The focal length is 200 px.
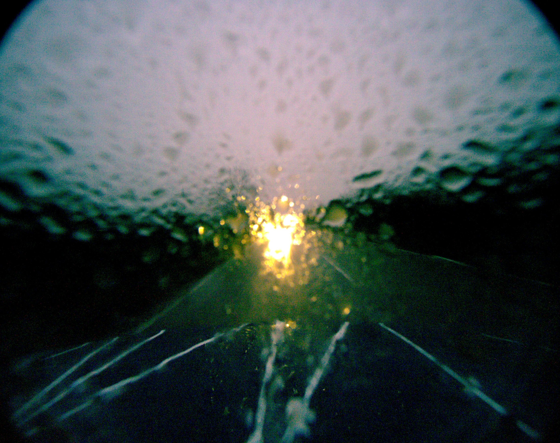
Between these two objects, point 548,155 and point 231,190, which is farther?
point 231,190

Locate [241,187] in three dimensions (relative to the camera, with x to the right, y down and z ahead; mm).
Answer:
(-7427, -6699, 36950)

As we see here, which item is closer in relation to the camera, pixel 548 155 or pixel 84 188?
pixel 84 188

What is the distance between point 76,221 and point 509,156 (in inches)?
691

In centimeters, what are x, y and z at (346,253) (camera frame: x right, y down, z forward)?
(319, 147, 965)

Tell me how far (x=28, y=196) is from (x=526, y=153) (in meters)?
18.8

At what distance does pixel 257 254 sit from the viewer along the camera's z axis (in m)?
10.2

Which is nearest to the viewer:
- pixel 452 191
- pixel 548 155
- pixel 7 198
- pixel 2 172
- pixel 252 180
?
pixel 7 198

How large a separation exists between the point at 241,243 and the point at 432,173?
15.3 m

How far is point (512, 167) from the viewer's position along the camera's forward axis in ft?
29.3

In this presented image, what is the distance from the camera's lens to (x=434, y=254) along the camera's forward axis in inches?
334

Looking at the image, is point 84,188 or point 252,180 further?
point 252,180

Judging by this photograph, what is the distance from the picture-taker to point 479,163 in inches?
515

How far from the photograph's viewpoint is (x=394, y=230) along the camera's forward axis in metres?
16.7

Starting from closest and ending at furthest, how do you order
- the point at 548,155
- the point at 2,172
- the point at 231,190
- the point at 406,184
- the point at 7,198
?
1. the point at 7,198
2. the point at 2,172
3. the point at 548,155
4. the point at 406,184
5. the point at 231,190

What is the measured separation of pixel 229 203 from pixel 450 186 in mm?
30319

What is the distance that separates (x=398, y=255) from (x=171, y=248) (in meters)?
10.8

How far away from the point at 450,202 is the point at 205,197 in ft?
105

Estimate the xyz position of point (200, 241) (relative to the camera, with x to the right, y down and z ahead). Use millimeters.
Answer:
(-5604, 1261, 13701)

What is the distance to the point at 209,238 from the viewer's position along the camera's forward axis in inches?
624

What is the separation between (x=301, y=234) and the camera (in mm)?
23498

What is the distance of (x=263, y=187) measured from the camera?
131ft

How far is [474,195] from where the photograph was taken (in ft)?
34.7
